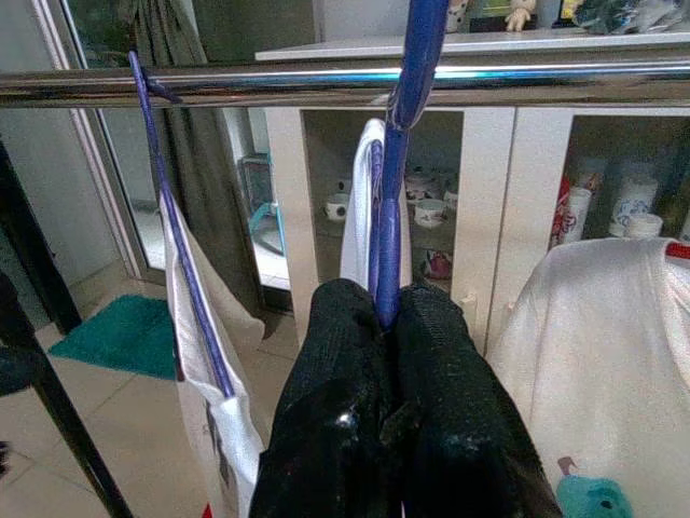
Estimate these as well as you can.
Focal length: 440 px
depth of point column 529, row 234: 22 inches
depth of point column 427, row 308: 3 inches
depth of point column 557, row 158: 20 inches
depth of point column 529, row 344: 12 inches
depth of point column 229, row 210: 42 inches
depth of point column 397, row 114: 3 inches
